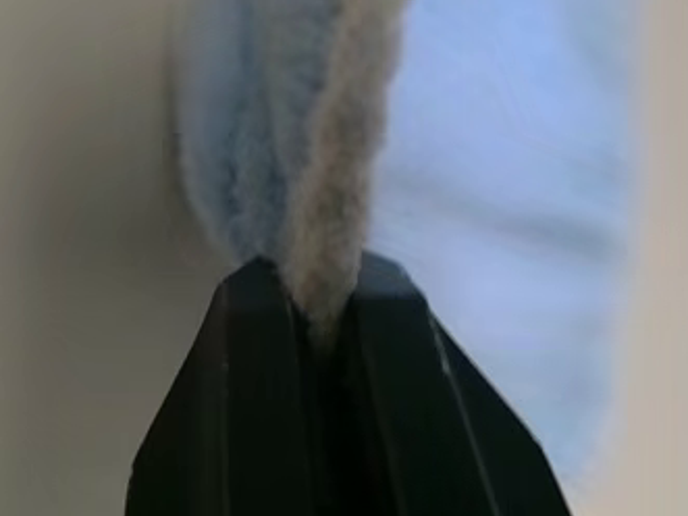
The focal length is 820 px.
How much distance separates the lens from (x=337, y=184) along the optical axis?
0.077 meters

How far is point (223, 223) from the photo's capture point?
0.124 metres

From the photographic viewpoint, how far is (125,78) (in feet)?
0.388

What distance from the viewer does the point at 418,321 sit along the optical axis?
0.239 feet

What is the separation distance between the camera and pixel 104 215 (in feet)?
0.382

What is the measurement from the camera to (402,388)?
68mm

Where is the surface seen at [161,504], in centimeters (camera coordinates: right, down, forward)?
(-1.4, 1.9, 6.1)

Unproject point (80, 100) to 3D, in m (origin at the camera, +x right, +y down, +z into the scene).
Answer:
(-0.038, -0.023, 0.114)

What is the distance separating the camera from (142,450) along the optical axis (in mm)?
65

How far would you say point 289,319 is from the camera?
0.236 ft

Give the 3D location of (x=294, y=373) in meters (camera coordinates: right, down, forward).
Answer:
(-0.004, 0.009, 0.068)

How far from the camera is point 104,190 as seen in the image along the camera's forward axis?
11.6 centimetres
